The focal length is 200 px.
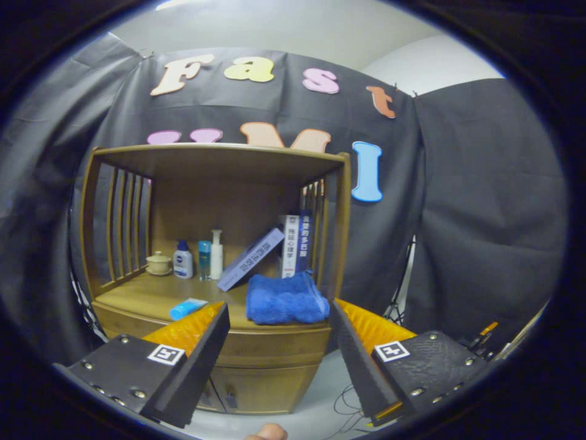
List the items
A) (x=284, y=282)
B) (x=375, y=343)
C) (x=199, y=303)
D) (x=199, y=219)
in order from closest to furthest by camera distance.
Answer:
(x=375, y=343)
(x=199, y=303)
(x=284, y=282)
(x=199, y=219)

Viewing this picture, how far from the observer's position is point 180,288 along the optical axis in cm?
46.7

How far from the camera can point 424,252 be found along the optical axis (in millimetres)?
879

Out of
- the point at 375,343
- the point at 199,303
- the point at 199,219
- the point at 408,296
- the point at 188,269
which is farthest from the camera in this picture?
the point at 408,296

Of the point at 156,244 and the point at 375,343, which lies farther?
the point at 156,244

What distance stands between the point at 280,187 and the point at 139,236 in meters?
0.529

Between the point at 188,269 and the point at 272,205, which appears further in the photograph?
the point at 272,205

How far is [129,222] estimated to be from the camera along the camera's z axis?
43.1 centimetres

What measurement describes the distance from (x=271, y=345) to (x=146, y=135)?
0.880m

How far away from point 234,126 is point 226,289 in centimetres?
64.0

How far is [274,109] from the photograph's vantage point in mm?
687

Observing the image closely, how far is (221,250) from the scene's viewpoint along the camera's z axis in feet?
1.968

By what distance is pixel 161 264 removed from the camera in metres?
0.513

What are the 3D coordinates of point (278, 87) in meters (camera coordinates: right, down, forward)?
(-0.053, -0.668, 0.687)

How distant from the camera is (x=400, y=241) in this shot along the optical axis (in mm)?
884

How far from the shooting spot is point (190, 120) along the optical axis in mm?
600

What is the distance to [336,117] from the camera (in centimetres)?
78.1

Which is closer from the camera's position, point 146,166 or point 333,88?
point 146,166

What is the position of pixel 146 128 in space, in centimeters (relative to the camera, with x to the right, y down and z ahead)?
(-56.8, -42.9, 54.7)

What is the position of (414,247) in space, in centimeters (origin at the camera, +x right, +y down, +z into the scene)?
(67.1, 16.3, 95.1)

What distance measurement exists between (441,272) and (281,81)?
128.5 centimetres

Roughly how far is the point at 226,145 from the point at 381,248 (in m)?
0.776

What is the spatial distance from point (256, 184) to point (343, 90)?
74.2 centimetres
